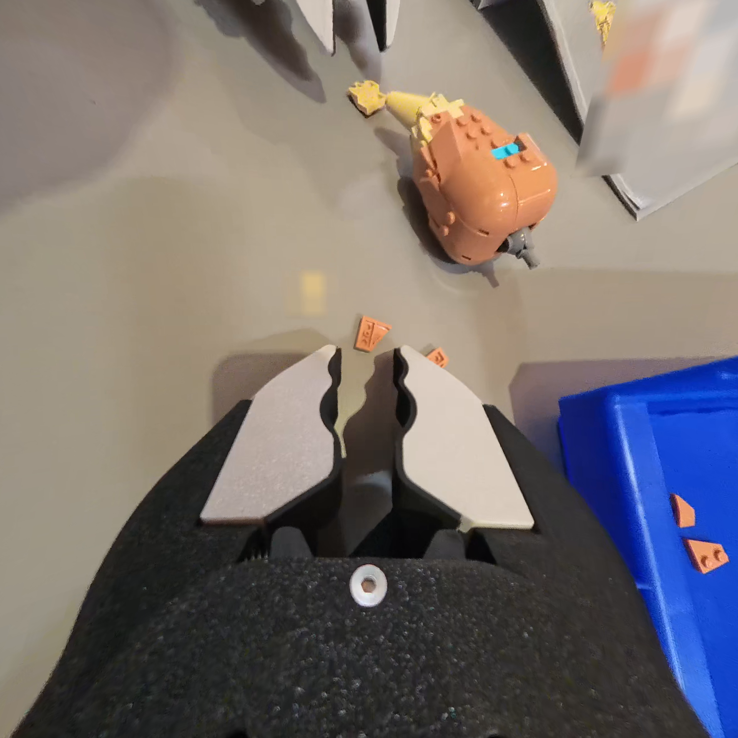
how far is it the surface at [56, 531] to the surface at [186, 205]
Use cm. 15.1
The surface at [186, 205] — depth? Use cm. 15.4
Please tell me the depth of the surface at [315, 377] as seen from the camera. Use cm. 10.5
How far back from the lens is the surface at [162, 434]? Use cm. 13.2
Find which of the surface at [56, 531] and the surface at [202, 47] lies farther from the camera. surface at [202, 47]
